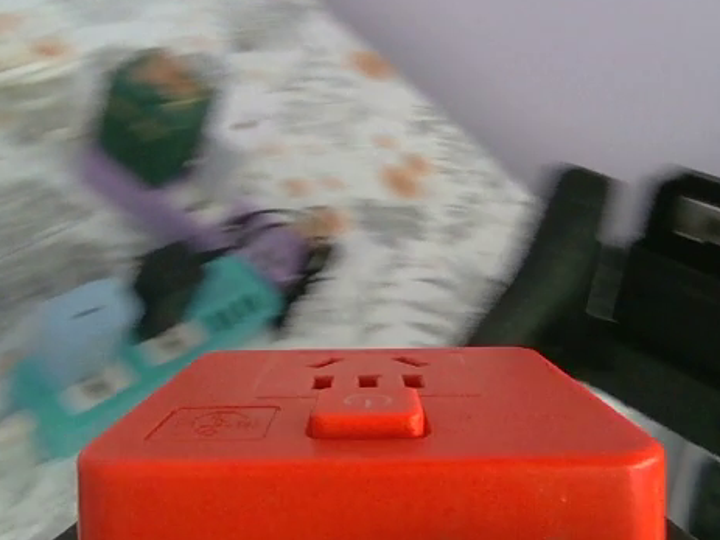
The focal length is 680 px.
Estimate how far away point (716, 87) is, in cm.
62.4
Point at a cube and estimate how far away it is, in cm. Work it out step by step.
Position in the image: (372, 508)
Opposite edges: (78, 504), (664, 504)
Span in pixels = 664 - 78 = 586 px
Real span: about 5.8 cm
Distance from the camera = focal length * real span / span in pixels = 680 * 5.8 / 586 = 6.7 cm
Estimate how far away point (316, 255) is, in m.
0.454
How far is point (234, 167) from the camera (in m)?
0.433
